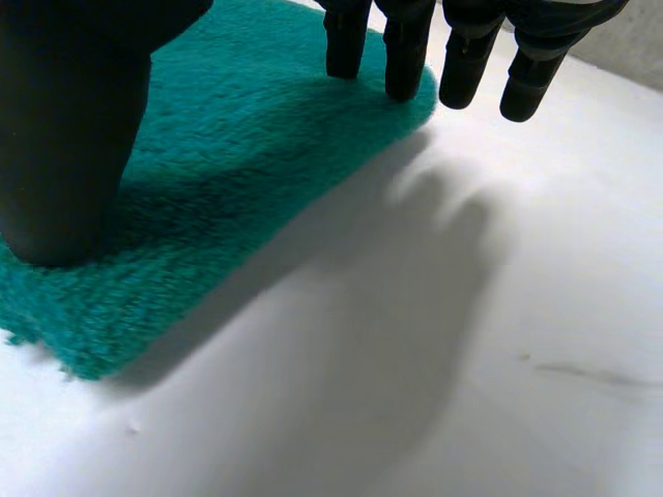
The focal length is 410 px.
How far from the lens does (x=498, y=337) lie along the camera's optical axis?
0.140m

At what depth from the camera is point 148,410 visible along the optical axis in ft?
0.351

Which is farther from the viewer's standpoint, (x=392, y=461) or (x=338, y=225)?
(x=338, y=225)

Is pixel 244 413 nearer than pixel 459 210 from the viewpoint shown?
Yes

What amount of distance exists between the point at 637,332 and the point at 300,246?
0.132 m

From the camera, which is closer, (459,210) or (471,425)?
(471,425)

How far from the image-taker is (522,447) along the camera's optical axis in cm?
11.3

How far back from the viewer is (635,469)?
0.374ft

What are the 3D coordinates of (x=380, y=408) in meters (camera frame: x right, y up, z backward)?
(0.015, -0.046, -0.114)

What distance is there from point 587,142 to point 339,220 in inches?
9.12

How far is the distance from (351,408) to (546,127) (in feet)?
0.885

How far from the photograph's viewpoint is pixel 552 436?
11.7 cm

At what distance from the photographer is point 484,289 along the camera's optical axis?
0.514ft

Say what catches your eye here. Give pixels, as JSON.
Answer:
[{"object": "towel", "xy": [239, 136]}]

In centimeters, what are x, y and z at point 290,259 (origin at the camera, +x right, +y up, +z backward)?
(-1.4, -0.5, -14.9)

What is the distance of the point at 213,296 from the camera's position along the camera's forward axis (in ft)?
0.437

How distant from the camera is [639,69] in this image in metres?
0.483

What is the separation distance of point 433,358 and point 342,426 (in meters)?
0.038
